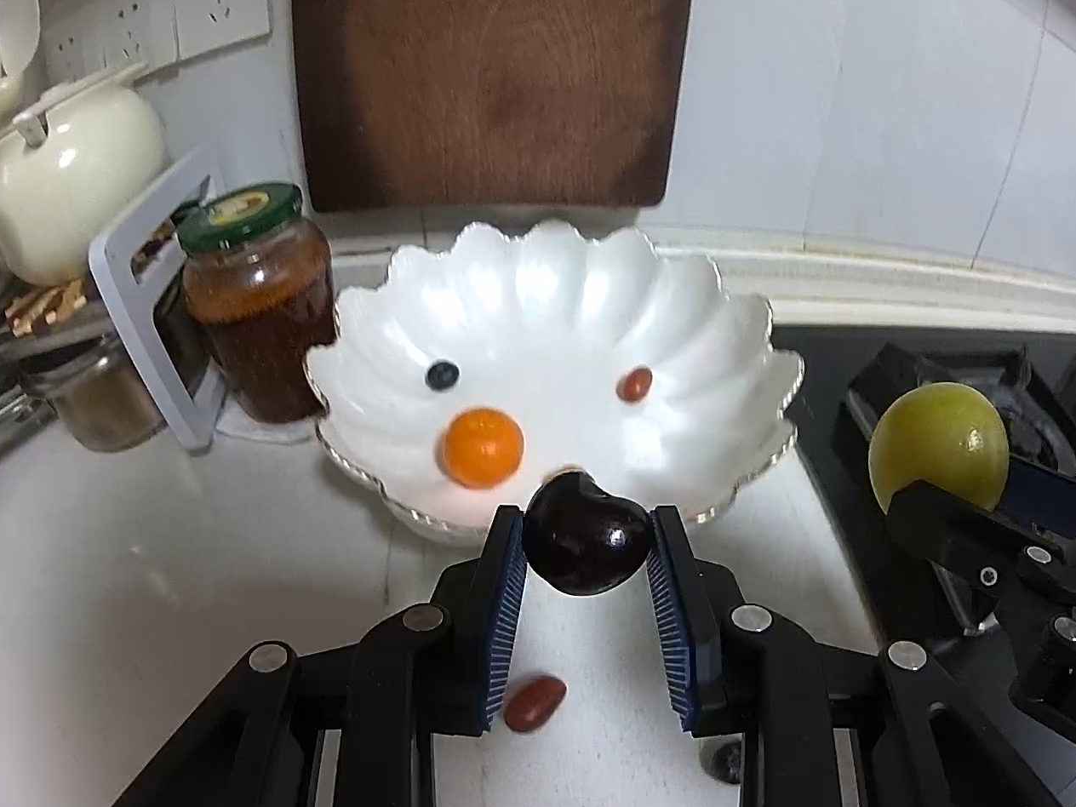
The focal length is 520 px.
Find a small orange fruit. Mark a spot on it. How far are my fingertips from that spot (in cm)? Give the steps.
Where the fingertips would meet: at (582, 521), depth ≈ 13.1 cm
Small orange fruit: at (483, 448), depth ≈ 26.8 cm
Ahead = object depth − fingertip depth = 26.8 − 13.1 = 13.7 cm
Right of the fingertips ≈ -5.2 cm
Down from the fingertips ≈ -0.2 cm
Distance = √(ahead² + right² + down²) = √(13.7² + (-5.2)² + (-0.2)²) = 14.7 cm
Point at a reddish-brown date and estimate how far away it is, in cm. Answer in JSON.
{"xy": [638, 386], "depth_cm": 33.7}
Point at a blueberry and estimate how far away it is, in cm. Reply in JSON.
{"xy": [443, 374], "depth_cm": 33.6}
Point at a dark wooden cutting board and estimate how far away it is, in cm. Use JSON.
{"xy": [499, 5], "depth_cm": 26.6}
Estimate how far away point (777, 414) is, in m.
0.270
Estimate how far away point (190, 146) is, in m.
0.306
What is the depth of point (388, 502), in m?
0.204
